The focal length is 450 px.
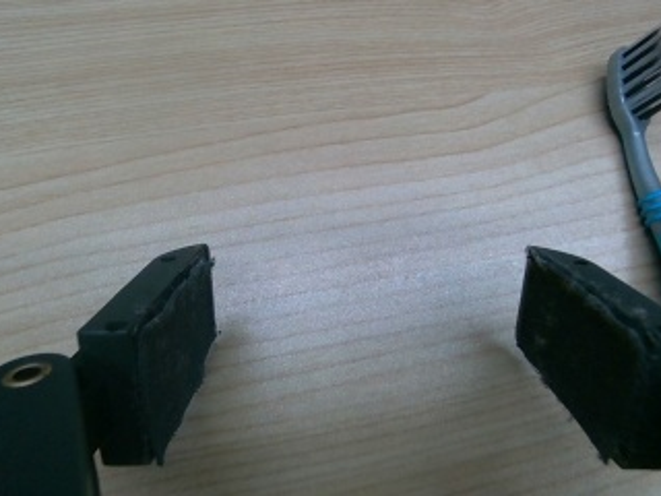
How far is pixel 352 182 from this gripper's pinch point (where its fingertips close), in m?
0.03

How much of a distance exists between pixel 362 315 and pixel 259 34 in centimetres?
11.0

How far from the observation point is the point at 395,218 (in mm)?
124

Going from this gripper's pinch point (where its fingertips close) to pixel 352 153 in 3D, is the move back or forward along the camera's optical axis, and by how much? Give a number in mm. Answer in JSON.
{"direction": "forward", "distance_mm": 21}

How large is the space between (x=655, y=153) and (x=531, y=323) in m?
0.09

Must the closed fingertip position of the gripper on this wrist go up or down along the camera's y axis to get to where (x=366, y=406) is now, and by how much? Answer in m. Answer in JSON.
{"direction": "down", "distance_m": 0.028}

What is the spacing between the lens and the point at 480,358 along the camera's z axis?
0.11 metres

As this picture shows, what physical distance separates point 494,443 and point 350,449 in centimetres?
3.2

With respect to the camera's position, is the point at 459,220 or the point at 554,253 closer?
the point at 554,253

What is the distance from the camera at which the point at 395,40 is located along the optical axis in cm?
15.9

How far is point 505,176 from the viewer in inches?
5.18

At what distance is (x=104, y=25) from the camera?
0.16m

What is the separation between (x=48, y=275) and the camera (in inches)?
4.48

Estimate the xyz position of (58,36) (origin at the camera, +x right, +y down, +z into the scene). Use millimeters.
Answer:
(-97, -76, 157)

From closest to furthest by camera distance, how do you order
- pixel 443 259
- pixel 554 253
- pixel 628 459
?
1. pixel 628 459
2. pixel 554 253
3. pixel 443 259

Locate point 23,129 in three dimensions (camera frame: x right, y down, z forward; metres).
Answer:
(-0.095, -0.037, 0.137)

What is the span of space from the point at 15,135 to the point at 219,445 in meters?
0.11

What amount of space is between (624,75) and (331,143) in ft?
0.30

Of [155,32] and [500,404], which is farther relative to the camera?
[155,32]

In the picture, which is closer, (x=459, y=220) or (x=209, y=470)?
(x=209, y=470)

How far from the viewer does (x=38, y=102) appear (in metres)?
0.14

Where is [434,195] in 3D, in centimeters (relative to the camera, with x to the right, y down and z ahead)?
(3.0, -1.5, 12.8)

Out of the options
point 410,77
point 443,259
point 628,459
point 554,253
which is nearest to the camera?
point 628,459

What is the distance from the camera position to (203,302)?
0.09 m

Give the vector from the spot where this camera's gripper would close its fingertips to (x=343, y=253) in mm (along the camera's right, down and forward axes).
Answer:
(-5, -6, 5)

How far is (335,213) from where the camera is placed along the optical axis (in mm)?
124
